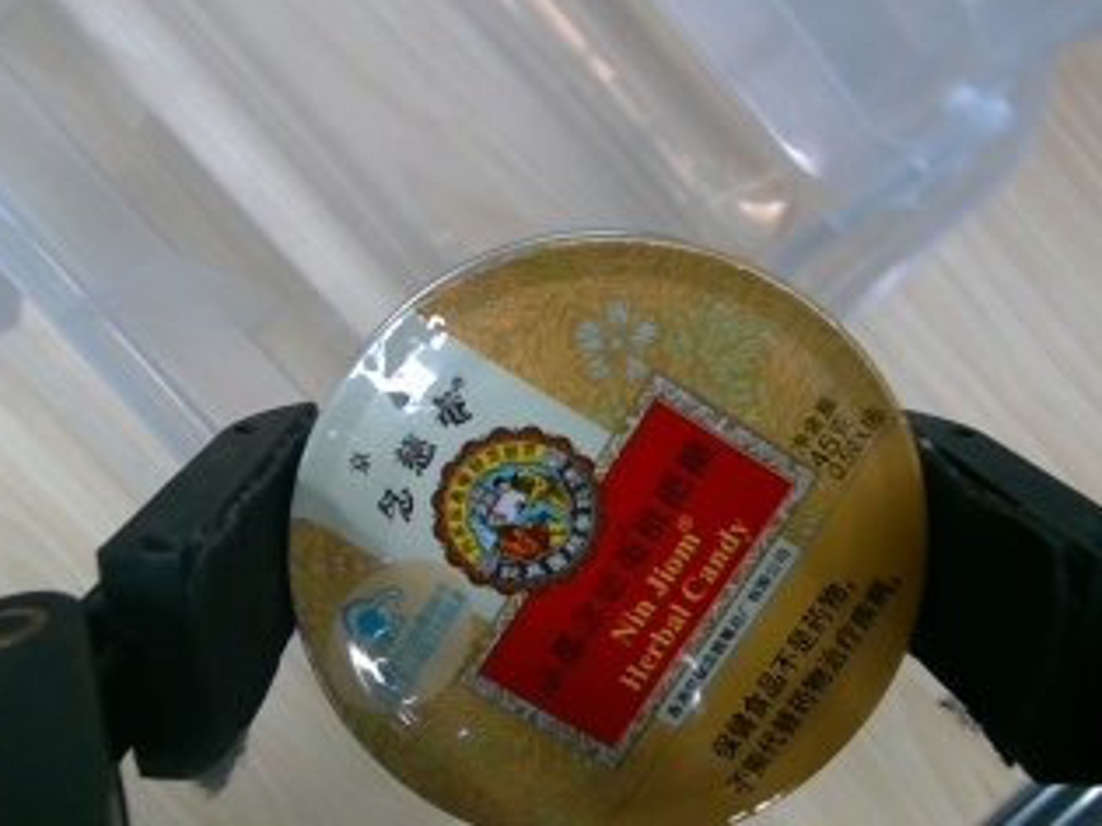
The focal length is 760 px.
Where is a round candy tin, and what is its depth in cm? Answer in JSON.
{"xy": [606, 530], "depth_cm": 7.0}
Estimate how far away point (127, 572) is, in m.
0.061
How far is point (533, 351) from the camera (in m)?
0.068
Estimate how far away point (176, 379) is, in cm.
24.1
